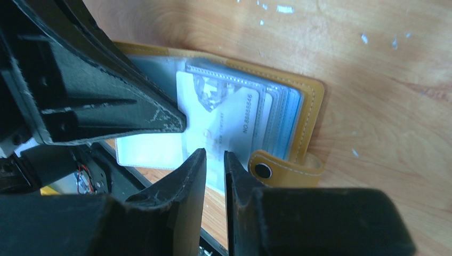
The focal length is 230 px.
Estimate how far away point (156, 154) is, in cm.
17.8
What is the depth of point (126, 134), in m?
0.15
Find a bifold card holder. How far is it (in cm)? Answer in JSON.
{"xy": [248, 104], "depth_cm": 12.9}
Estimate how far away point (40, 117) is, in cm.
12.3
